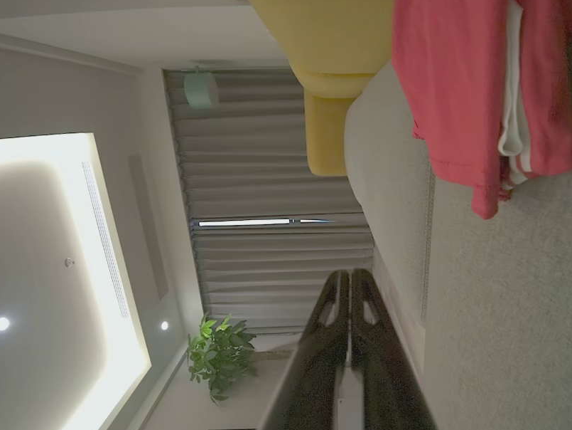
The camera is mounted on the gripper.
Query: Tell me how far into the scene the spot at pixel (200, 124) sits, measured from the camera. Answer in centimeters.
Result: 372.0
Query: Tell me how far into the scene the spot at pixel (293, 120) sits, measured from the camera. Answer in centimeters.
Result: 361.7
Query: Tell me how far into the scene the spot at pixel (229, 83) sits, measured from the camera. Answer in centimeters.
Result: 359.6
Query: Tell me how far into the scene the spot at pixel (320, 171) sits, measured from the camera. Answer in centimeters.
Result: 288.3
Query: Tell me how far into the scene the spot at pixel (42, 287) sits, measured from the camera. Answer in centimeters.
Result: 265.5
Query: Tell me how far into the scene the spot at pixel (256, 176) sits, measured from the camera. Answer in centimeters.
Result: 379.7
